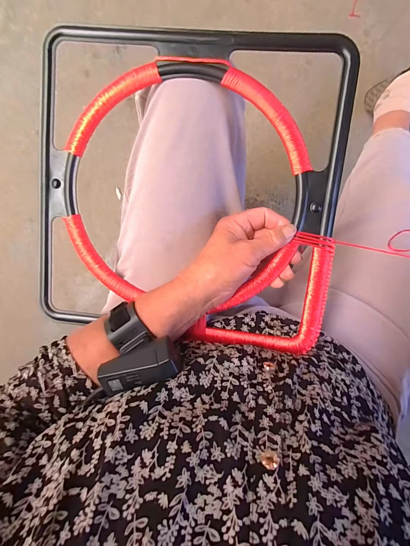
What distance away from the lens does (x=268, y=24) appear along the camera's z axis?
744mm

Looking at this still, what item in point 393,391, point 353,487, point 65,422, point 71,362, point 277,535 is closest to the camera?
point 277,535

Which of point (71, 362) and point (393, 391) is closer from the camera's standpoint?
point (71, 362)

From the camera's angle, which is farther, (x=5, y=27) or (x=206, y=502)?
(x=5, y=27)

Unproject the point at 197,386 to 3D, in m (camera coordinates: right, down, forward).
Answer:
(-0.006, 0.095, 0.231)

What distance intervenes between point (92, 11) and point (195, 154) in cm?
79.4

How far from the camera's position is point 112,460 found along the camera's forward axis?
0.566 feet

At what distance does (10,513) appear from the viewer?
17.0cm

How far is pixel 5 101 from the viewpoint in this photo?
81.6cm

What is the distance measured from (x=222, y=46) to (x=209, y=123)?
0.236ft

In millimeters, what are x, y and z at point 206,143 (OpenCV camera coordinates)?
(2, -138, 293)

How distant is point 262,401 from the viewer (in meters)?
0.227

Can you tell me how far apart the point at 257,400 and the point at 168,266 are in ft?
0.535

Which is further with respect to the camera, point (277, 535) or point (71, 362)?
point (71, 362)

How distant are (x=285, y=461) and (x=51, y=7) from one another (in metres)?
1.132

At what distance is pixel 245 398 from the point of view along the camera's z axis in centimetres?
23.0

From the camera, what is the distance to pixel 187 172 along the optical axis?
0.293 m

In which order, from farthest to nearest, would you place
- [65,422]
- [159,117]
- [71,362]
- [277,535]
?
[159,117], [71,362], [65,422], [277,535]

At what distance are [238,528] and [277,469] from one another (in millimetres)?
41

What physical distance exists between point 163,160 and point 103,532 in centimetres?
29.8

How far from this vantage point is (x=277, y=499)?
0.164m

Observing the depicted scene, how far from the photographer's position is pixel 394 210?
1.540 ft

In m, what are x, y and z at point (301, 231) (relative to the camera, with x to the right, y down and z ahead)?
(0.103, -0.044, 0.294)
